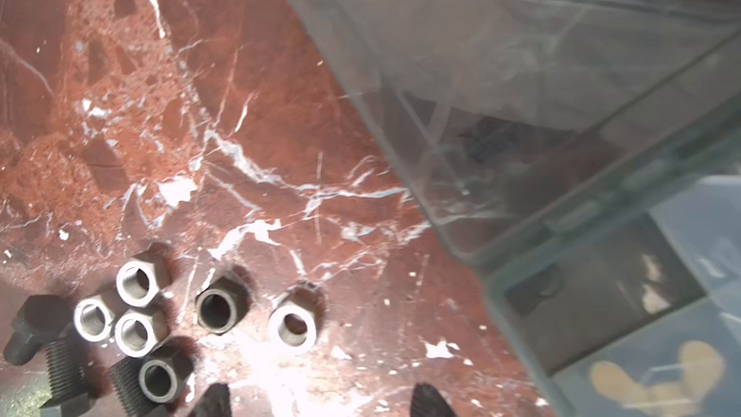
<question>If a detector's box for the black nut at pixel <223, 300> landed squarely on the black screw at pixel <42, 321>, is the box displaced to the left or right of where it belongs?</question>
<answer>left</answer>
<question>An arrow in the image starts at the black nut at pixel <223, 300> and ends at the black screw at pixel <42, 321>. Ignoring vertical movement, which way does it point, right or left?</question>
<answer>left</answer>
